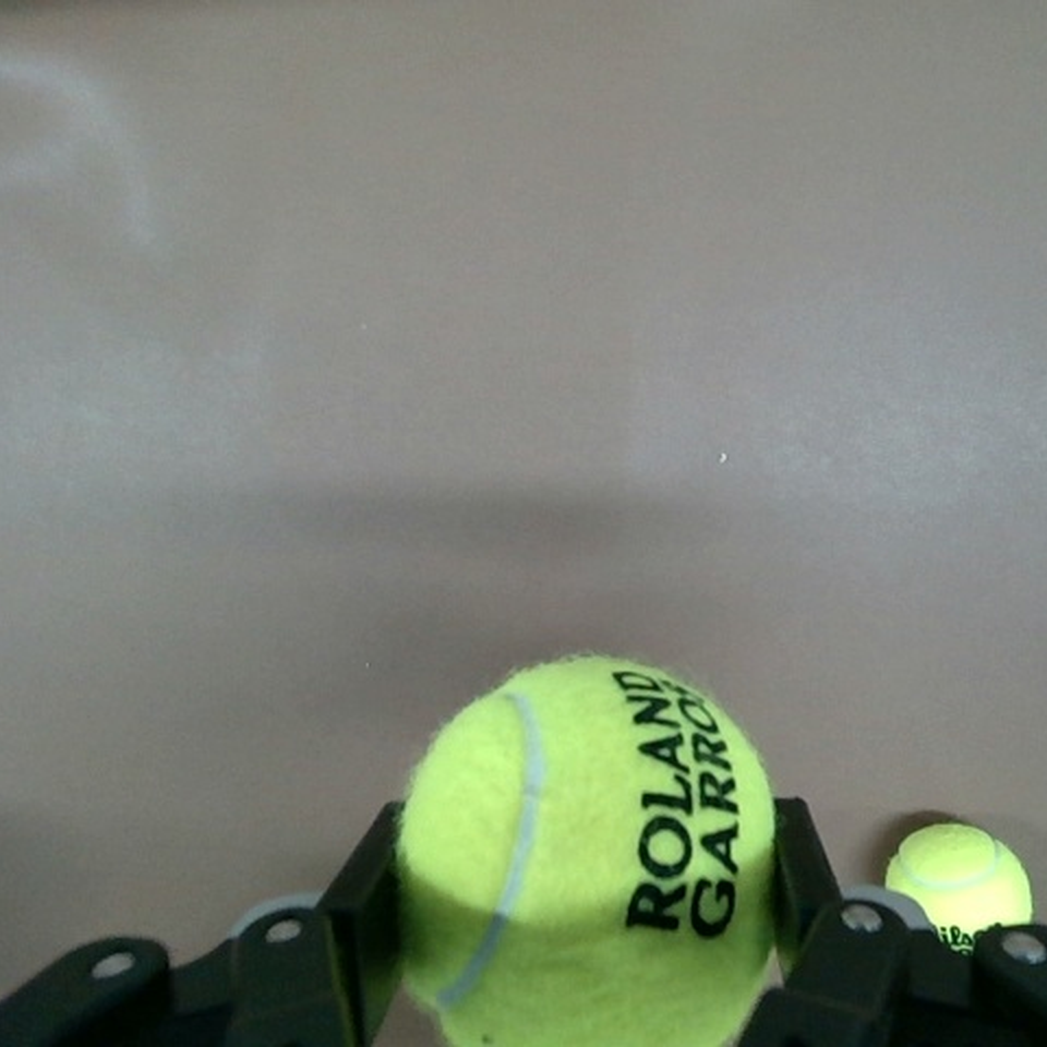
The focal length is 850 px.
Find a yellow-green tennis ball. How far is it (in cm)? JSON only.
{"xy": [585, 849], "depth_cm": 11.6}
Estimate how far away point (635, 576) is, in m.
0.455
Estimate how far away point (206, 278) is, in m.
0.466
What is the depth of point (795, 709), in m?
0.452
